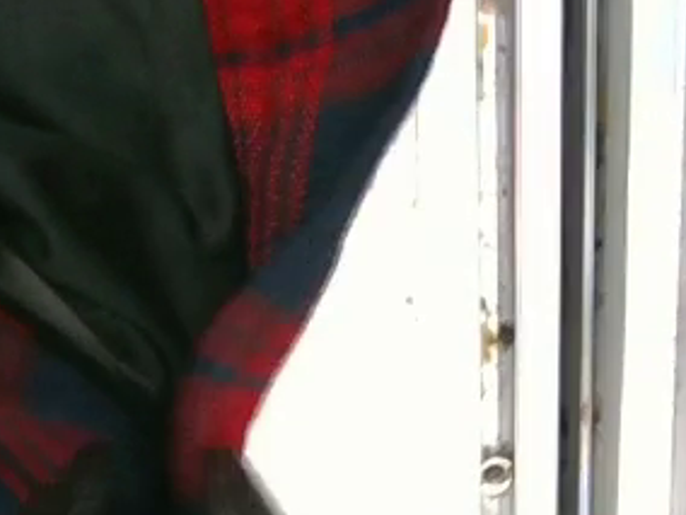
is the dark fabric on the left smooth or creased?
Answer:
creased, with loose folds
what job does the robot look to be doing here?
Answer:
handling some fabric, maybe a garment
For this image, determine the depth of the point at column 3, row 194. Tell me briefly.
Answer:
16.5cm, roughly.
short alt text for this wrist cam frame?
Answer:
Red and navy plaid fabric with dark lining beside a white surface
